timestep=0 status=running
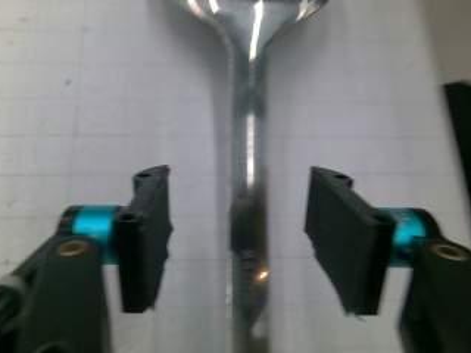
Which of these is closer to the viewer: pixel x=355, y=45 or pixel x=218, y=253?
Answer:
pixel x=218, y=253
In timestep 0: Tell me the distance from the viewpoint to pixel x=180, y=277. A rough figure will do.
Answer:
14 cm
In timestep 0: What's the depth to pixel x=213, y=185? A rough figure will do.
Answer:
15 cm
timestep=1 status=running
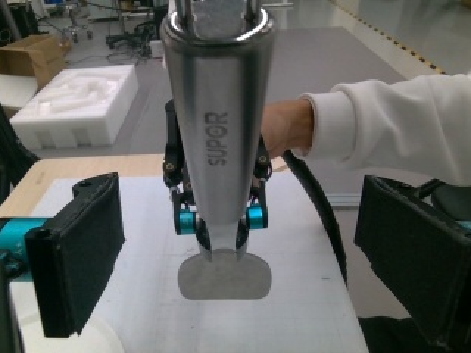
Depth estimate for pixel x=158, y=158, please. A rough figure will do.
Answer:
69 cm
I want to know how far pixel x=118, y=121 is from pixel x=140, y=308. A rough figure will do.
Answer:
186 cm
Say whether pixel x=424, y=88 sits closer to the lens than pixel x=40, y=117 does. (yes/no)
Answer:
yes
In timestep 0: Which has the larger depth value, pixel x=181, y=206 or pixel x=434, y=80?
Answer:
pixel x=434, y=80
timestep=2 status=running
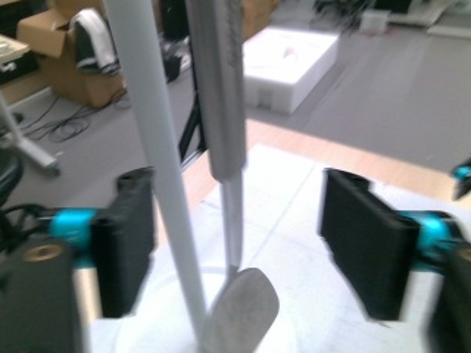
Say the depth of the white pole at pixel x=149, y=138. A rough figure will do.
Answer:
16 cm
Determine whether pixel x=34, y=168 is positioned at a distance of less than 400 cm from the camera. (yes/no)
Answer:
yes
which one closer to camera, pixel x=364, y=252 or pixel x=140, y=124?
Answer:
pixel x=364, y=252
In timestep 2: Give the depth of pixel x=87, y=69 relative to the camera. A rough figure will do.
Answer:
185 cm
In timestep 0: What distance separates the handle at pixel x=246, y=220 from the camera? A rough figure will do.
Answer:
14 cm
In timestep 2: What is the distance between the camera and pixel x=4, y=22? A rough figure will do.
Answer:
199 cm
